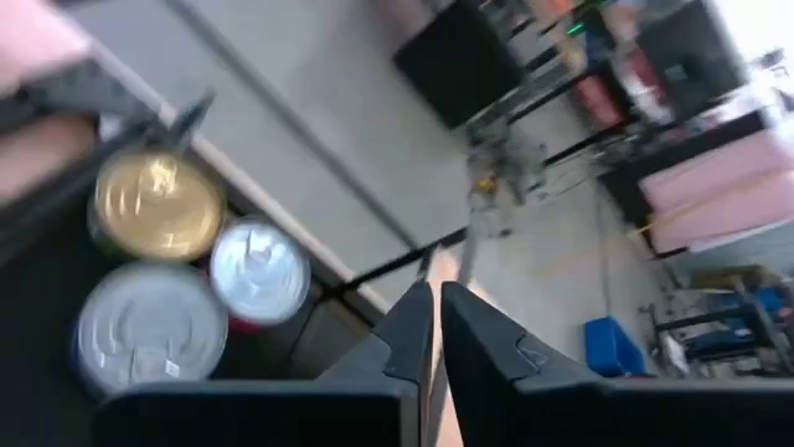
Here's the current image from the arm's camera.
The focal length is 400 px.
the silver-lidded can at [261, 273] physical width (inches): 3.3
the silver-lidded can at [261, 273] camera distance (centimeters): 31.8
